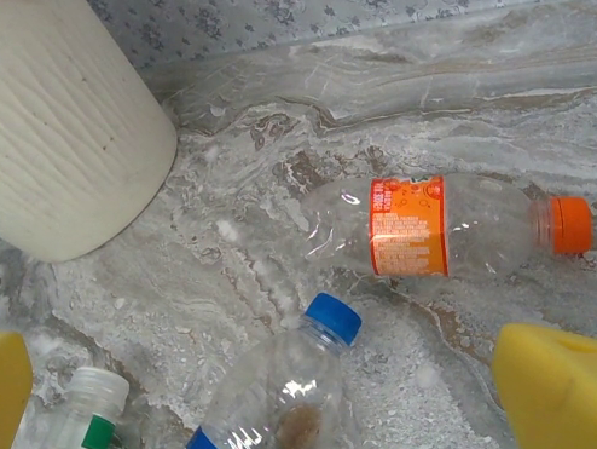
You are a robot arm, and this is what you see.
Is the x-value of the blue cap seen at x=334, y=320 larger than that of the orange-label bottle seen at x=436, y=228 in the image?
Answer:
no
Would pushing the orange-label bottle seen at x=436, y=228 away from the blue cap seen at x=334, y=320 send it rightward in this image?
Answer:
yes
